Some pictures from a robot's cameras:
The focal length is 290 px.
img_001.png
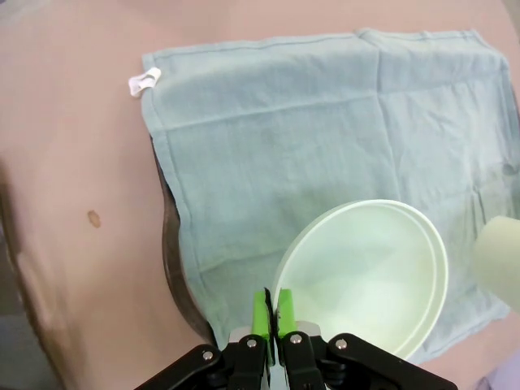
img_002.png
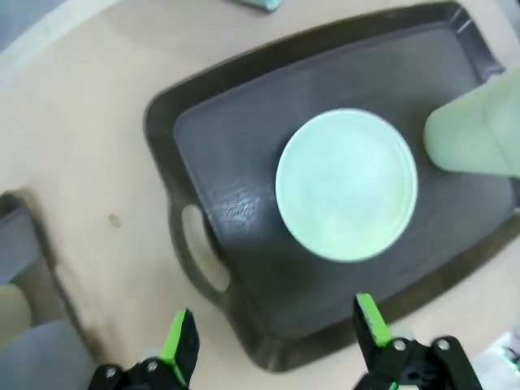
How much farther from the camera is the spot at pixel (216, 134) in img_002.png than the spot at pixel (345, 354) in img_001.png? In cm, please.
17 centimeters.
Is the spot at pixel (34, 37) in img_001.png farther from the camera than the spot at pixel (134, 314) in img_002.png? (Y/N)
N.
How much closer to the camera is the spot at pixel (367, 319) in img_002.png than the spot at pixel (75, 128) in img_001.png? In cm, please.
9 centimeters.
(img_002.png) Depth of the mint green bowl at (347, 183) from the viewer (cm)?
About 25 centimeters.
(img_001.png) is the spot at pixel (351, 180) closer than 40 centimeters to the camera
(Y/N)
Y.
